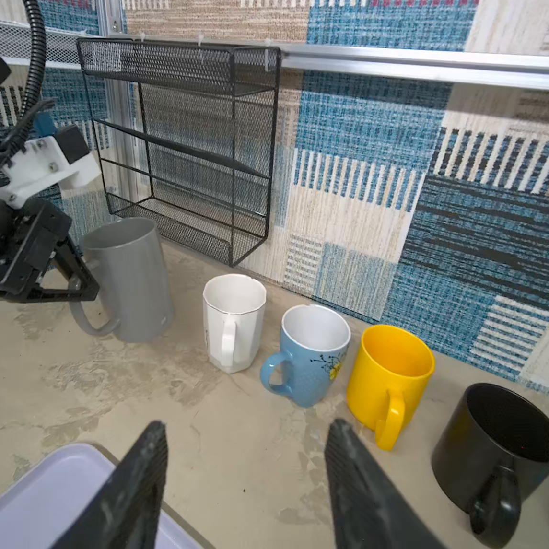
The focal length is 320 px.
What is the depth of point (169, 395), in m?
0.43
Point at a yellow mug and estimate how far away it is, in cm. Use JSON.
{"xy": [372, 382], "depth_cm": 36.7}
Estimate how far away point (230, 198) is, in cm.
67.3
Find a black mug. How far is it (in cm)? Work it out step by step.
Location: (497, 451)
Edges: (460, 508), (528, 401)
Size in the image = sqrt((528 - 460)^2 + (508 - 401)^2) = 127 px
Physical size: about 12.3 cm
Depth = focal length * physical size / size in the image = 320 * 12.3 / 127 = 31.0 cm
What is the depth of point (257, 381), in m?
0.45
